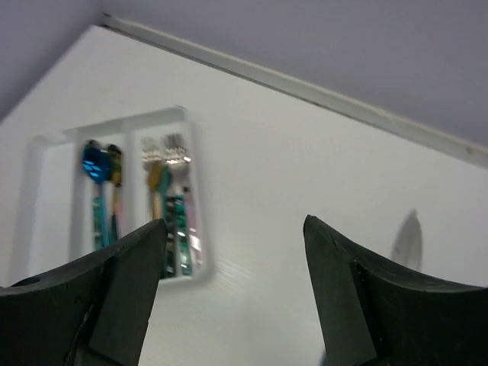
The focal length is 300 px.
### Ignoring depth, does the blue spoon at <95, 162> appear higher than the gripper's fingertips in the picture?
Yes.

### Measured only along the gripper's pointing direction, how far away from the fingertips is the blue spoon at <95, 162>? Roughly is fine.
23 centimetres or so.

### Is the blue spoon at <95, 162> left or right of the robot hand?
Left, I think.

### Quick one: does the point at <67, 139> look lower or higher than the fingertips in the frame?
The point at <67, 139> is higher in the frame.

